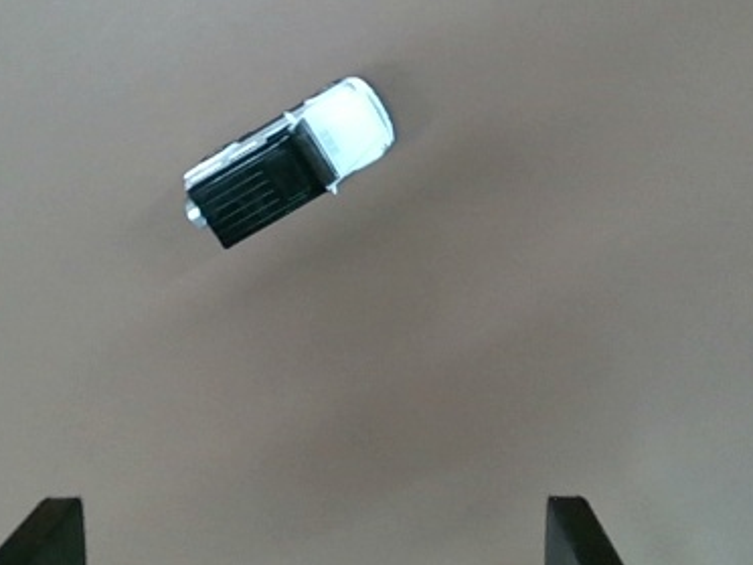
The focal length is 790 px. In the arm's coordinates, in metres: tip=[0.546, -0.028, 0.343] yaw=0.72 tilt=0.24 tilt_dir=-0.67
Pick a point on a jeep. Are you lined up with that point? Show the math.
Jeep: pixel (288, 165)
Going straight down, the gripper lands at: (324, 152)
Gap right in the image ≈ -0.022 m
Gap up in the image ≈ -0.005 m
Image right, in the arm's axes = (cos(yaw), sin(yaw)) = (cos(0.72), sin(0.72)) = (0.752, 0.659)
Image up, in the arm's axes = (-sin(yaw), cos(yaw)) = (-0.659, 0.752)
Move = gap right × image right + gap up × image up = -0.022 × (0.752, 0.659) + (-0.005) × (-0.659, 0.752) = (-0.013, -0.018) m
Goal = tip + move = (0.546, -0.028) + (-0.013, -0.018) = (0.533, -0.046) m
Distance to move = √((-0.013)² + (-0.018)²) = 0.022 m
Lined up (within 0.02 m)? 0.022 ≥ 0.02, so no
